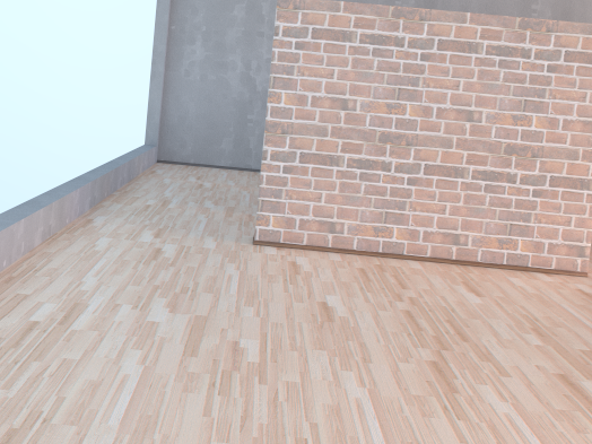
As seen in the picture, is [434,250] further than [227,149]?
No

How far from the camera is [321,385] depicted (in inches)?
92.5

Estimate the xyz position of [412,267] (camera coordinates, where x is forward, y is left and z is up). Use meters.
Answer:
(4.14, -0.47, -0.18)

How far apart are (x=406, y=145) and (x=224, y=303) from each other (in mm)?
1458

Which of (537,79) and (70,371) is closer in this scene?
(70,371)

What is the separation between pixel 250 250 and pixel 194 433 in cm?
221

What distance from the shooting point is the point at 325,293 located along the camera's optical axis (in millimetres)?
3420

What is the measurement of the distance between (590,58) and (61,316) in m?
2.57

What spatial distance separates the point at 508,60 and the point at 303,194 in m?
1.02

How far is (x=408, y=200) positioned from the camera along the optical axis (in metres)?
4.28

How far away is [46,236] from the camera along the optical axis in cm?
388

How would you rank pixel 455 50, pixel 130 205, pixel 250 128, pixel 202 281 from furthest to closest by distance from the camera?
pixel 250 128 → pixel 130 205 → pixel 455 50 → pixel 202 281

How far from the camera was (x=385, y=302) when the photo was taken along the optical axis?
3377 millimetres

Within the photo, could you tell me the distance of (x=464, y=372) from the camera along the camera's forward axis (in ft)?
8.56

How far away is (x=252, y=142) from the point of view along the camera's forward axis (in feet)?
25.8

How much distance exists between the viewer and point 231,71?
7793mm

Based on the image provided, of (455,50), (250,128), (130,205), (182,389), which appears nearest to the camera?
(182,389)

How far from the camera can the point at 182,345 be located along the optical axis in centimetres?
256

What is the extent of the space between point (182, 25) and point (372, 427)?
19.9ft

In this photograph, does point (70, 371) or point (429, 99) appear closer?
point (70, 371)

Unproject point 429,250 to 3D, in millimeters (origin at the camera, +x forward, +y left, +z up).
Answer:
(4314, -565, -117)

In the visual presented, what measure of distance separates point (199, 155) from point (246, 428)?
5981 millimetres

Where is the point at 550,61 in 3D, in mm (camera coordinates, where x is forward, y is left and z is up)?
(4221, -1056, 669)
